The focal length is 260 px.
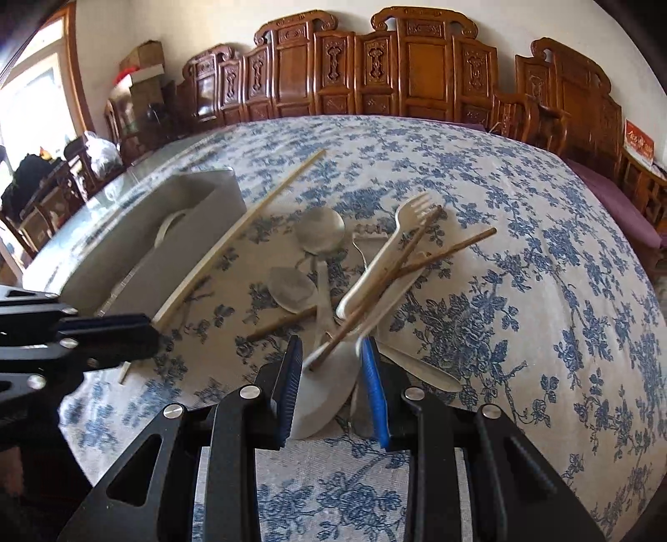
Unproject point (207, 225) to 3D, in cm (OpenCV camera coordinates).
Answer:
(-10.8, -4.8, 20.1)

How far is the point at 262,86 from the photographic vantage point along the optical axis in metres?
1.152

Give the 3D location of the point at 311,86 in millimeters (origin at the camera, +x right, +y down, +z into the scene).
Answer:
(-111, -1043, 1078)

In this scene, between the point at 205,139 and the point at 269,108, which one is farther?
the point at 269,108

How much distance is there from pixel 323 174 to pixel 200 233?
0.189 meters

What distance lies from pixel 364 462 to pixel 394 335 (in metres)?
0.077

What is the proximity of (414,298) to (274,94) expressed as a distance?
1.524 metres

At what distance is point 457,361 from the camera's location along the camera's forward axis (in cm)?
13.4

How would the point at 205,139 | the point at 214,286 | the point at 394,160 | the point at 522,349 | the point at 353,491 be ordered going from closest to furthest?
the point at 353,491 → the point at 522,349 → the point at 214,286 → the point at 394,160 → the point at 205,139

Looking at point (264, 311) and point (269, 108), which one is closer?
point (264, 311)

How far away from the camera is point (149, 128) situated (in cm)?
125.0

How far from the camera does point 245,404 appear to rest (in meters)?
0.070

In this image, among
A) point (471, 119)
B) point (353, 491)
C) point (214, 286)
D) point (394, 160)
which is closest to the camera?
point (353, 491)

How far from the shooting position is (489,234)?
20.8 cm

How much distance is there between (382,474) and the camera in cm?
9.7

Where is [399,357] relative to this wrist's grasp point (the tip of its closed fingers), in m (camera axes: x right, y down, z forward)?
(0.038, 0.007, 0.010)

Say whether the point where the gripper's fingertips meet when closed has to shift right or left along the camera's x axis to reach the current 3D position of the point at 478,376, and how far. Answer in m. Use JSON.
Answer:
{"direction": "right", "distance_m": 0.085}

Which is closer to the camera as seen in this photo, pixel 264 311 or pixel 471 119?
pixel 264 311

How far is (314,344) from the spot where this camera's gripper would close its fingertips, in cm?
2.5

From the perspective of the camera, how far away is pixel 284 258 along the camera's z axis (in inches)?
8.25

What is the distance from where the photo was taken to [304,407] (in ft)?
0.399

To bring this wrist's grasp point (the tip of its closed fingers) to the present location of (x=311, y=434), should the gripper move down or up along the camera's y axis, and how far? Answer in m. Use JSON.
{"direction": "down", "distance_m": 0.042}

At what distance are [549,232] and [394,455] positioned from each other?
27.3cm

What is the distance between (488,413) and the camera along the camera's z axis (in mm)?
63

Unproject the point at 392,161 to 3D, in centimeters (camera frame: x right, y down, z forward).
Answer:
(8.7, -17.2, 33.1)

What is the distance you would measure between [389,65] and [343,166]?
1077 mm

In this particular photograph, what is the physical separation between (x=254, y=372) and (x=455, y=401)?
0.117m
